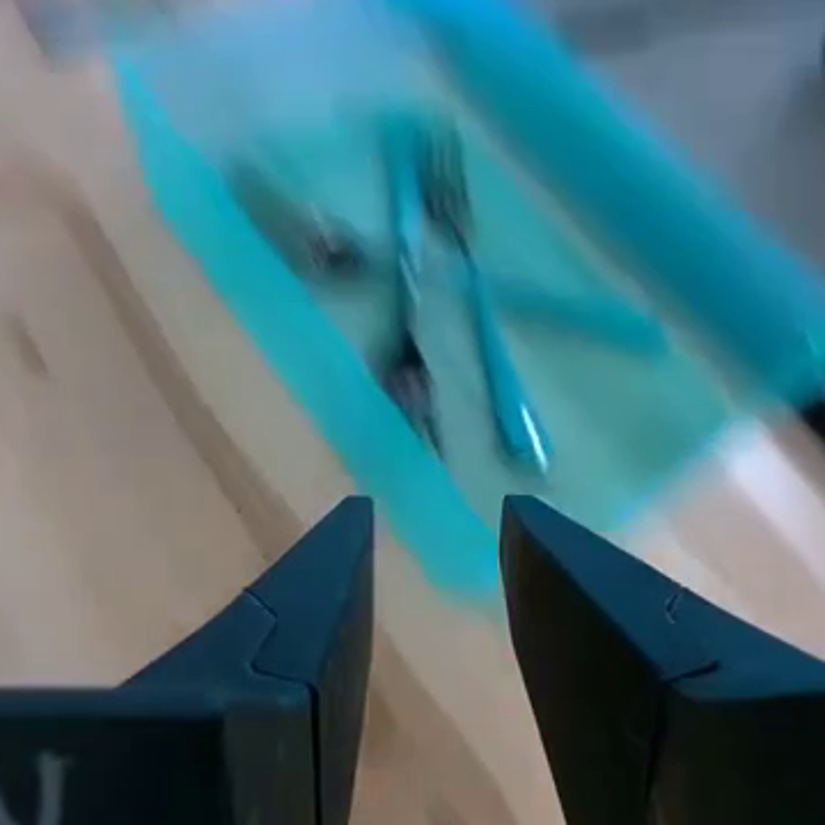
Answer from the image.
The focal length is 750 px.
<question>Say how far the tool tip is from the teal tray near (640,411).</question>
<answer>about 23.3 cm</answer>
